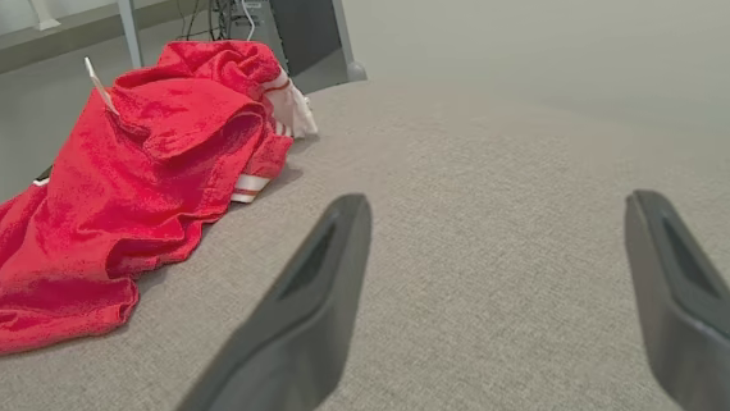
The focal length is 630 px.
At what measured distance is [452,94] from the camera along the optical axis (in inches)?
21.77

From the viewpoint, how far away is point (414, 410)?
25.6 centimetres

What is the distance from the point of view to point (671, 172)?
0.369 metres

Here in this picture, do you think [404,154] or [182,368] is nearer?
[182,368]

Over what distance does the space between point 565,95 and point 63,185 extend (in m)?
0.571

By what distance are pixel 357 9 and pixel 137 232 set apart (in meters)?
0.668

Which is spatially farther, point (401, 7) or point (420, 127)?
point (401, 7)

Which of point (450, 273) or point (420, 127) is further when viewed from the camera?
point (420, 127)

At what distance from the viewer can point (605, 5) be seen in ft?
2.186

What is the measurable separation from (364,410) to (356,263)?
0.579 ft

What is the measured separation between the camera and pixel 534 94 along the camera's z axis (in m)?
0.807

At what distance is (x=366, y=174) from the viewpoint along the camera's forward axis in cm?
42.7

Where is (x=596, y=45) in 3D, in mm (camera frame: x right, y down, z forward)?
(269, -185, 700)

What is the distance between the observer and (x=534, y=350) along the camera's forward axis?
0.265 meters

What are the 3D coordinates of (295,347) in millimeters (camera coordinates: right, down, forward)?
(-8, 17, 85)

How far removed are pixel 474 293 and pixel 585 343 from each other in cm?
5.9

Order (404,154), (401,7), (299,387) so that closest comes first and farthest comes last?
(299,387)
(404,154)
(401,7)

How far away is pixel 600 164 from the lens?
39.1cm

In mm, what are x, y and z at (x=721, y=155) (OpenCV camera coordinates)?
(231, -29, 383)

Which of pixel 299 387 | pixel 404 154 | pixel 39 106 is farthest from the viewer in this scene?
pixel 39 106

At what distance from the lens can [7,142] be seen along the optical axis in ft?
5.251

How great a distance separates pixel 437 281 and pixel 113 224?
20.0cm

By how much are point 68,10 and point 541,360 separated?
2199 mm
